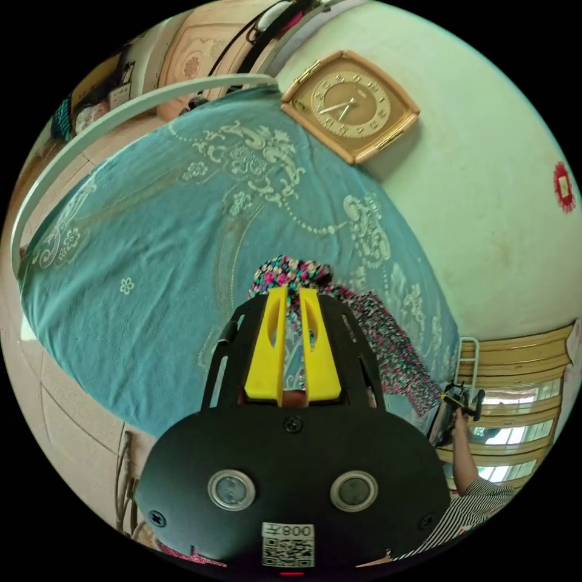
line length pixel column 222, row 156 to pixel column 297, row 186 (cm)	20
pixel column 297, row 186 vs pixel column 165, row 266 nearer	pixel column 165, row 266
pixel column 346, row 365 camera distance (cm)	7
